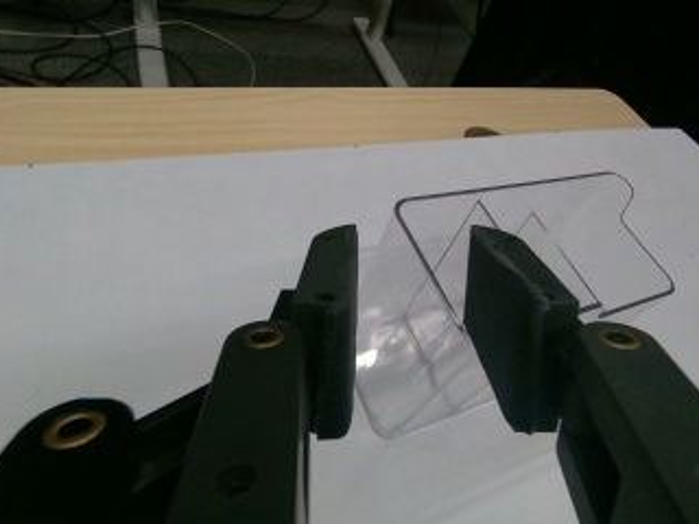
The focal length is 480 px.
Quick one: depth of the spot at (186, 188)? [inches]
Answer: approx. 11.3 inches
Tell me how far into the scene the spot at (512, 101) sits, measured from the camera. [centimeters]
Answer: approx. 48.0 centimeters
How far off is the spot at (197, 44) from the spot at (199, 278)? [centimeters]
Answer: approx. 136.7 centimeters
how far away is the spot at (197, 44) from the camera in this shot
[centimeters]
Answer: approx. 140.5 centimeters
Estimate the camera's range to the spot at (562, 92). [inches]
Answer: approx. 20.5 inches
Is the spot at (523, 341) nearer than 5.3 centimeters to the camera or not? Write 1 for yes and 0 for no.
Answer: 0
